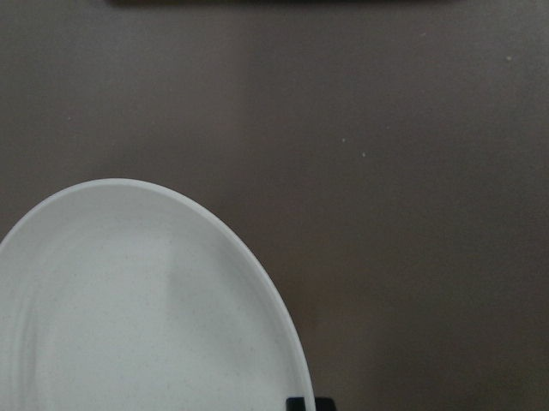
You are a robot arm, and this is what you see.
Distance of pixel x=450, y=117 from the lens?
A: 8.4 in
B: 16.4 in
A
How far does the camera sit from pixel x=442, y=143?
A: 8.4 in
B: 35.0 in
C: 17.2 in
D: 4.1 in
A
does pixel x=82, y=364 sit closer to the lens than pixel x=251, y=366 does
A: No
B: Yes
A
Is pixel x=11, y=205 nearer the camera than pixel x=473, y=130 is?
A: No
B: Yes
A
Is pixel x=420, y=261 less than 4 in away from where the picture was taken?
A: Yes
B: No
B
